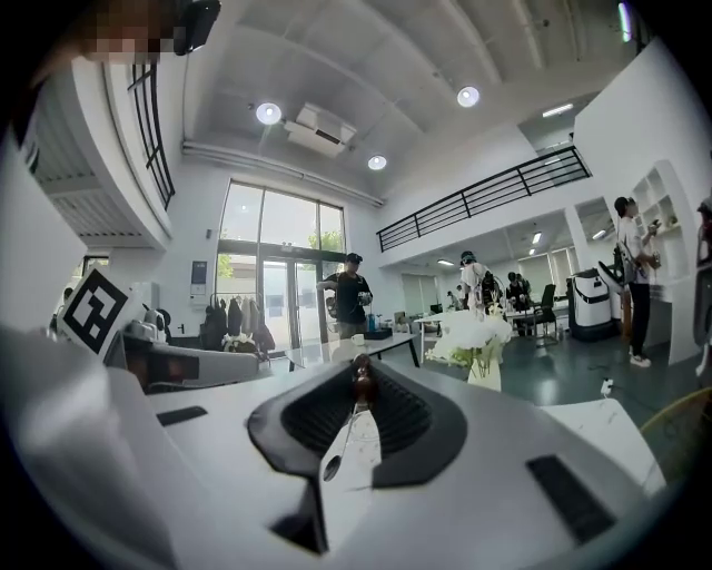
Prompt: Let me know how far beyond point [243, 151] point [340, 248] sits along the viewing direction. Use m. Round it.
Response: 2.3

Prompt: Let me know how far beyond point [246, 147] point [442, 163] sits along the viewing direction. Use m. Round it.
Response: 0.7

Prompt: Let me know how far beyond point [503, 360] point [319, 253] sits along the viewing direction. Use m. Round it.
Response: 2.8

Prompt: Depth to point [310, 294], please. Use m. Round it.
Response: 4.3

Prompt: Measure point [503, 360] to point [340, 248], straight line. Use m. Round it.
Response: 4.8

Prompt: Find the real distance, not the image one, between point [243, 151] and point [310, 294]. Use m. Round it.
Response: 4.0

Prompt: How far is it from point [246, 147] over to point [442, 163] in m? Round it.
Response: 5.3

